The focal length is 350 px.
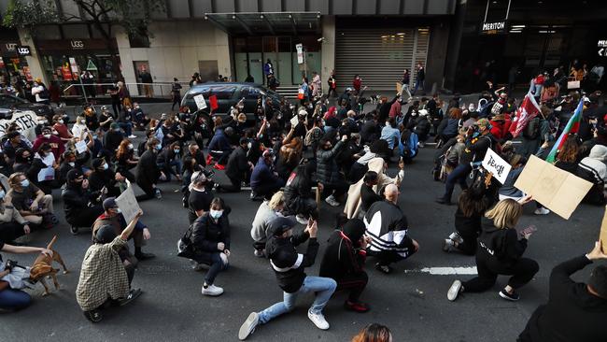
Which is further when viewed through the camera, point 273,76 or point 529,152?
point 273,76

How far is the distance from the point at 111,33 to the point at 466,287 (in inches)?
900

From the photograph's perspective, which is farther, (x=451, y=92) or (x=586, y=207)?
(x=451, y=92)

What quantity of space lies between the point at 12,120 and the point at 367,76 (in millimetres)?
17667

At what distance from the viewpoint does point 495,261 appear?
442cm

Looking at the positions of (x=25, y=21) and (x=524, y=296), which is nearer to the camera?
(x=524, y=296)

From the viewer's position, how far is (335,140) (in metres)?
8.62

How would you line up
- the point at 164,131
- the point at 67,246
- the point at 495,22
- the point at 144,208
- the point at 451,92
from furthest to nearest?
the point at 451,92 > the point at 495,22 > the point at 164,131 > the point at 144,208 > the point at 67,246

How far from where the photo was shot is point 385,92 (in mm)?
21688

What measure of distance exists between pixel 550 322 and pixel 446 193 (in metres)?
4.60

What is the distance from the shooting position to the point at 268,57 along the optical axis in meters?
21.6

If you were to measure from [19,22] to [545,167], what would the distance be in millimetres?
21819

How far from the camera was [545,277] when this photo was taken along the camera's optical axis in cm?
529

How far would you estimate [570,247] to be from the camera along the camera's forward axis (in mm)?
6035

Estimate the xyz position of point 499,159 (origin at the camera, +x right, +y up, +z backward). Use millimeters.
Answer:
(3223, 192, -5715)

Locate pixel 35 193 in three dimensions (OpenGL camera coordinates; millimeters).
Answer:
(-5254, -448, -6789)

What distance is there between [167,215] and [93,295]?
316 cm

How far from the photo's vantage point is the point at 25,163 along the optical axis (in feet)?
25.2

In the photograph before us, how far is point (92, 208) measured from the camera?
6.50 m

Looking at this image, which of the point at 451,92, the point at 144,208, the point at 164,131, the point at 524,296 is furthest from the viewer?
the point at 451,92

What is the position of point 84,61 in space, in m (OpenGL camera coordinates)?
(-13.42, 6.73, -21.27)

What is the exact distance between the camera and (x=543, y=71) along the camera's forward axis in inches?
796

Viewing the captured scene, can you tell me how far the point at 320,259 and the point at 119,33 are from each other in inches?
810
